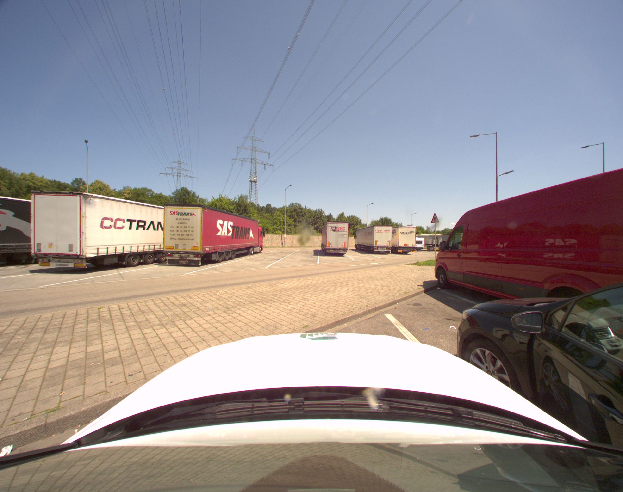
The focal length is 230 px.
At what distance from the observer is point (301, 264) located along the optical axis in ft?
59.4

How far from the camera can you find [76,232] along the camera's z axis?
11.4 m

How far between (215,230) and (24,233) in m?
10.8

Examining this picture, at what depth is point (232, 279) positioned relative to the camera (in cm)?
1019

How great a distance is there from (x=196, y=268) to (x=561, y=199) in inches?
627

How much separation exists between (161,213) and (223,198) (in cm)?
3066

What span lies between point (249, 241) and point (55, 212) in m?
14.9

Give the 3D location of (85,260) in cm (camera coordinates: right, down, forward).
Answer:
(-1157, 79, 1171)

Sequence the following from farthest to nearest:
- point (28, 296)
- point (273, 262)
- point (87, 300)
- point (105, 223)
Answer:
point (273, 262) > point (105, 223) > point (28, 296) > point (87, 300)

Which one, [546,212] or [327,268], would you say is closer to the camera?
[546,212]

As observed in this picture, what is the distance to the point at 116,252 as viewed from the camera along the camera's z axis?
13353 millimetres

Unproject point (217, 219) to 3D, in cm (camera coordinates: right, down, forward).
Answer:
(-727, -183, 1721)

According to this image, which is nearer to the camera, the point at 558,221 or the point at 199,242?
the point at 558,221

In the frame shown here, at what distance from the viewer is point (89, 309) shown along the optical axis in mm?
4998

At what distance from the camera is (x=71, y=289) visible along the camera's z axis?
8.12 meters

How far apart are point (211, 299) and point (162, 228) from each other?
37.7ft

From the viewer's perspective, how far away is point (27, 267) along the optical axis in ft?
44.5

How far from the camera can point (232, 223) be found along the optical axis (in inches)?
792

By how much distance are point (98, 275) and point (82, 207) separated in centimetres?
335

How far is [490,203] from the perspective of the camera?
18.8 ft

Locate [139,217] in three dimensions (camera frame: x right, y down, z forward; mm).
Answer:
(-11261, -1690, 14893)

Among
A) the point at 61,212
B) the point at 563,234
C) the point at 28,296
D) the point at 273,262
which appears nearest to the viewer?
the point at 563,234
